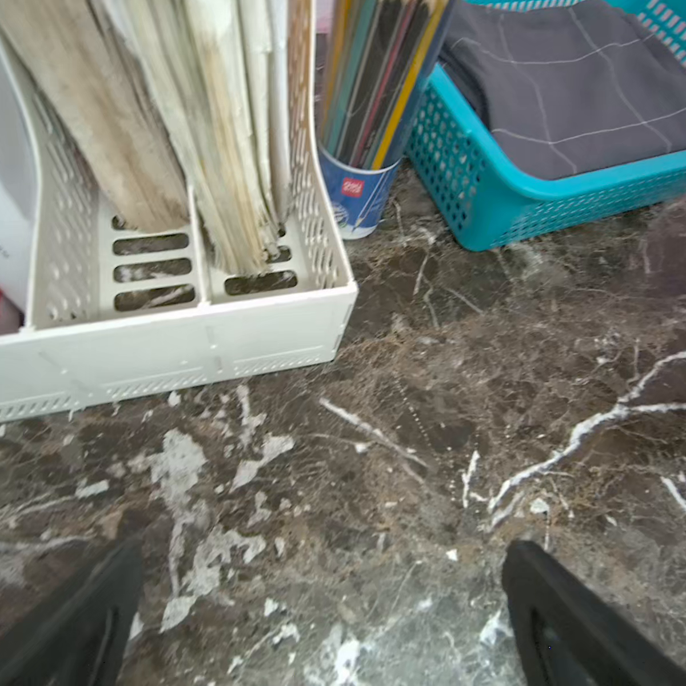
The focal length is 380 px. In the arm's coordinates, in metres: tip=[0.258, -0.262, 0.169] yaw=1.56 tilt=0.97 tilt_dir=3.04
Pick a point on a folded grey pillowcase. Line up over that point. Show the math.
Folded grey pillowcase: at (581, 90)
Going straight down, the gripper lands at: (287, 562)
Offset right in the picture ≈ 0.232 m
Offset up in the picture ≈ 0.336 m
Picture right, in the arm's axes = (cos(yaw), sin(yaw)) = (cos(1.56), sin(1.56)) = (0.011, 1.000)
Picture up, in the arm's axes = (-sin(yaw), cos(yaw)) = (-1.000, 0.011)
Move = offset right × picture right + offset up × picture up = 0.232 × (0.011, 1.000) + 0.336 × (-1.000, 0.011) = (-0.333, 0.236) m
Target = tip + move = (0.258, -0.262) + (-0.333, 0.236) = (-0.075, -0.026) m
Distance to move = √((-0.333)² + 0.236²) = 0.408 m
Lined up before moving (within 0.02 m)? 0.408 ≥ 0.02, so no
